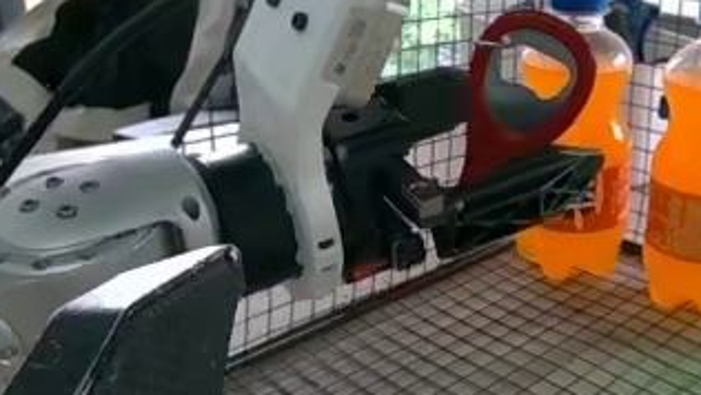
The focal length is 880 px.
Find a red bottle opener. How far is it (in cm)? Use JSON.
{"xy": [513, 120], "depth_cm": 31.5}
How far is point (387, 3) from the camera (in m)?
0.249
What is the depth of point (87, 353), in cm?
7.0
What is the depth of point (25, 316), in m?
0.227
